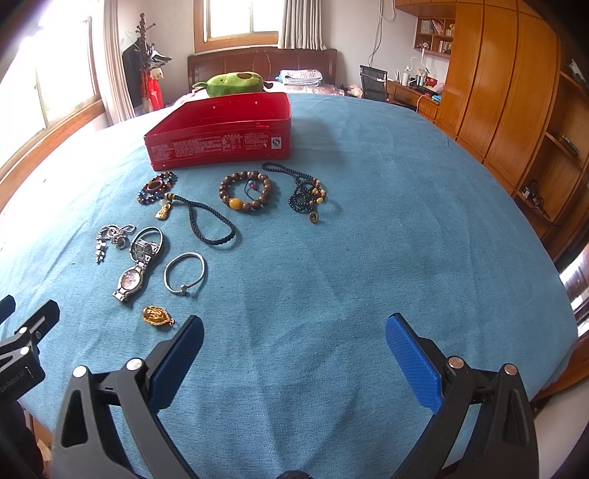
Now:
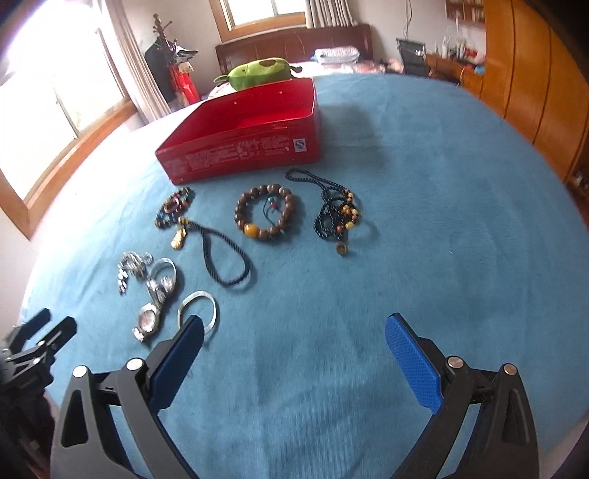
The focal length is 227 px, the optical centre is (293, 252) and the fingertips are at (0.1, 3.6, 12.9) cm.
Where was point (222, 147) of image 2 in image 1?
[208, 138]
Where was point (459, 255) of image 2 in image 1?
[409, 227]
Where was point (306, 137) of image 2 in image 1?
[282, 136]
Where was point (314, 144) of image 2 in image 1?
[287, 144]
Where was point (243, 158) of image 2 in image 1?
[225, 150]
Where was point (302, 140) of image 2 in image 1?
[278, 139]
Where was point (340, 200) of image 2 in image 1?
[310, 185]
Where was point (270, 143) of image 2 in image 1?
[251, 139]
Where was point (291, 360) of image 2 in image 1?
[279, 302]
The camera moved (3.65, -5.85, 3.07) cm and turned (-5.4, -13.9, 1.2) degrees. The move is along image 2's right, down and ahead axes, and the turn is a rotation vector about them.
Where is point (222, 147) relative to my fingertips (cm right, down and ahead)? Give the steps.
In image 1: (208, 138)
Lens distortion: too large to triangulate
Depth by eye ≈ 26.9 cm
Right of the camera ≈ -9.5 cm
Down from the camera ≈ -13.9 cm
From the fingertips = (right, down, depth) - fingertips = (-9.5, -13.9, 26.9) - (0.1, 3.6, 12.9) = (-9.6, -17.5, 14.0) cm
Would closing now pinch that exact spot? no
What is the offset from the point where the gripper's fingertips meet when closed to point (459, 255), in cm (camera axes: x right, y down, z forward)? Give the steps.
In image 1: (409, 227)
Lens distortion: too large to triangulate
Depth by eye ≈ 17.8 cm
Right of the camera ≈ 16.1 cm
Down from the camera ≈ 0.3 cm
From the fingertips = (right, down, depth) - fingertips = (16.1, 0.3, 17.8) - (0.1, 3.6, 12.9) = (16.0, -3.3, 4.9) cm
Would closing now pinch that exact spot? no
